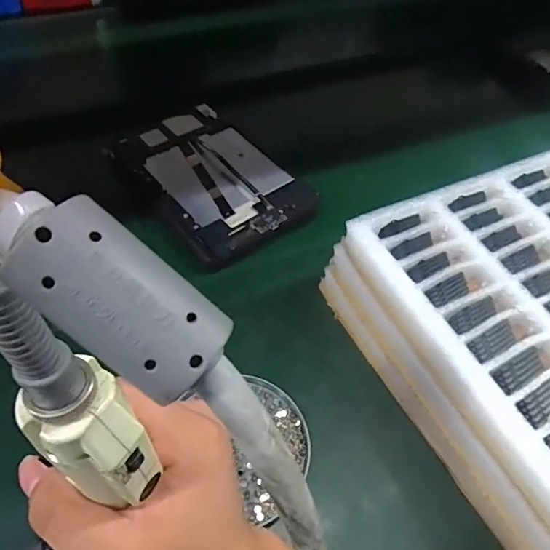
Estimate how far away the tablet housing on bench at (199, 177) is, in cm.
53.5
